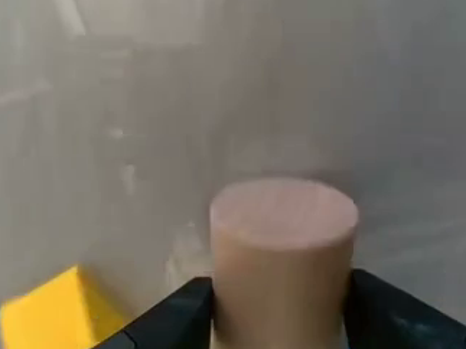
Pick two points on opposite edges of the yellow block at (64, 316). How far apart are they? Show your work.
Actual size ≈ 3.0 cm
Endpoints: (5, 348), (103, 296)
Size in the image = √((103 − 5)² + (348 − 296)²) = 111 px
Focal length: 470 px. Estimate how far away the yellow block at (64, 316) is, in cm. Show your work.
Distance = focal length × actual size ÷ size in the image = 470 × 3.0 ÷ 111 = 12.7 cm
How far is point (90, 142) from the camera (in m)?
0.112
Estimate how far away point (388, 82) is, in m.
0.103
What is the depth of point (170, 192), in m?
0.118
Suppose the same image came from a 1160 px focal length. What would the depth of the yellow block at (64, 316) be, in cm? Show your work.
Distance = focal length × actual size ÷ size in the image = 1160 × 3.0 ÷ 111 = 31.4 cm
